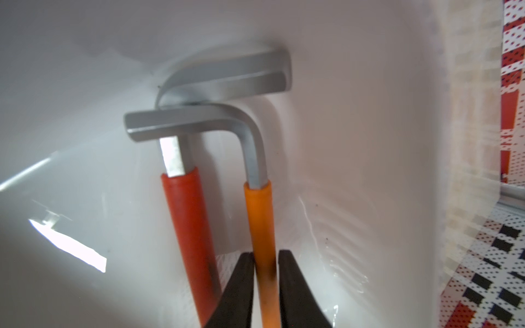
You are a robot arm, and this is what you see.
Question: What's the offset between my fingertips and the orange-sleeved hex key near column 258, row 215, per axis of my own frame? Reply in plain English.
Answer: 3 mm left, 36 mm up and 4 mm back, relative to the hand.

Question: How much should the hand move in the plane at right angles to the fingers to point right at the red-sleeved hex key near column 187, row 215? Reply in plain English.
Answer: Needs 31 mm left and 37 mm up to point at the red-sleeved hex key near column 187, row 215.

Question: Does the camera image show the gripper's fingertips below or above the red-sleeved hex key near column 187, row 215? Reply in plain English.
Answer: In the camera image, the gripper's fingertips are below the red-sleeved hex key near column 187, row 215.

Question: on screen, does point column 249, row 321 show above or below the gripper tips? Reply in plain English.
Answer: Point column 249, row 321 appears below the gripper tips in the shot.

